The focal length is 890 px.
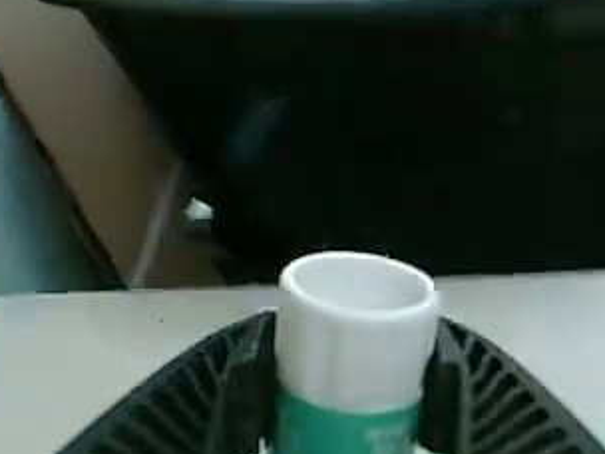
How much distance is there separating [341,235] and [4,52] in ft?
2.19

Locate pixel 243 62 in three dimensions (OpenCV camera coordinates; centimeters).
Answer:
(-4.3, -12.0, 65.5)

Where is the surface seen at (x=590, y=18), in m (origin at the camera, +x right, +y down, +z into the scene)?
(0.195, -0.141, 0.593)

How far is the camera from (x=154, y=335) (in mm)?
651

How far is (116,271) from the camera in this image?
4.877 feet

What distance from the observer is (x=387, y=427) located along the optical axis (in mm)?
126

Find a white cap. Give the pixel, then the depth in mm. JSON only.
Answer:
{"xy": [355, 295], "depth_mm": 131}

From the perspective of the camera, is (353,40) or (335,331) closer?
(335,331)

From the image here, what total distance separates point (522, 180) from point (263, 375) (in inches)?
24.46

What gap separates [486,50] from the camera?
622mm

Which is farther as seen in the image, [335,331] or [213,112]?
[213,112]

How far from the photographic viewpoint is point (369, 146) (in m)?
0.71

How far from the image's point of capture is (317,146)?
0.72 meters

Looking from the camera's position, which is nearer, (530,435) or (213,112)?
(530,435)

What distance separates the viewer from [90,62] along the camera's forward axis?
1471mm

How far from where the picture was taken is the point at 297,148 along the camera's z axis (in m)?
0.72

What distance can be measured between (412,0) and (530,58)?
0.343ft

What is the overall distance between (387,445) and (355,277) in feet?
0.08
